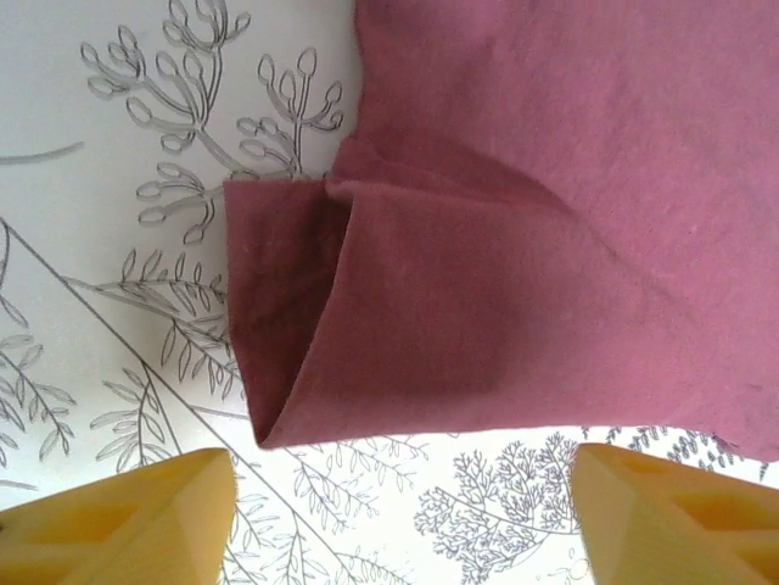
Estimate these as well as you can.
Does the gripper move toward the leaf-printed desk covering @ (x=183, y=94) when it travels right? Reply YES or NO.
NO
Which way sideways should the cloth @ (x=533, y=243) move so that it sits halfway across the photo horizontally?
Left
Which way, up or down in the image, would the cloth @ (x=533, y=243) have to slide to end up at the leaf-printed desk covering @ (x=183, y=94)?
Up
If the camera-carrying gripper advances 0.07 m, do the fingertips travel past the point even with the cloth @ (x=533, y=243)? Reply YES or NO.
YES
